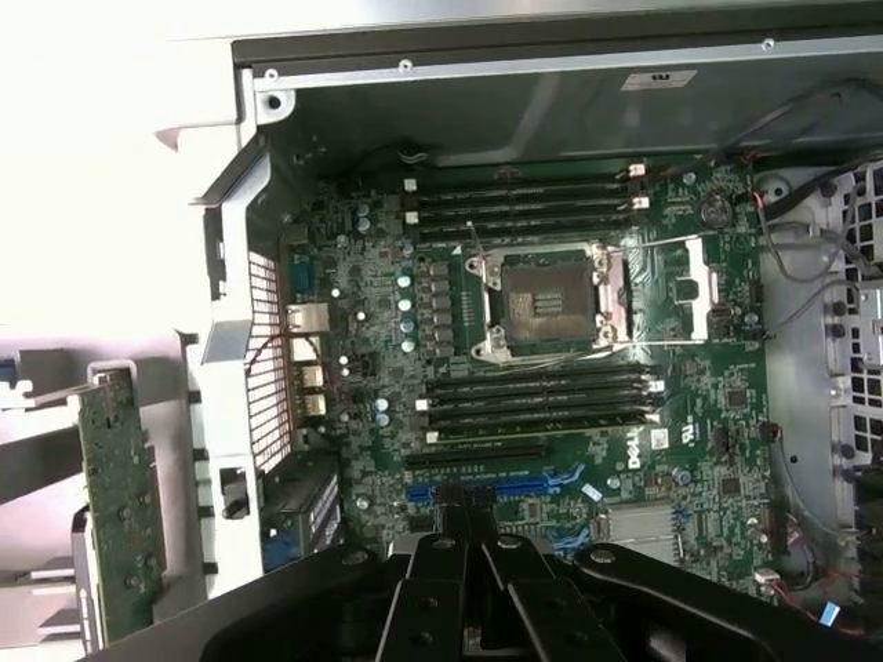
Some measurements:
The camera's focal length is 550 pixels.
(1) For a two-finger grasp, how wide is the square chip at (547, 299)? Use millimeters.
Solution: 58
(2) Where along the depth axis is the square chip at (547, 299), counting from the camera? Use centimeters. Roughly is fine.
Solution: 35
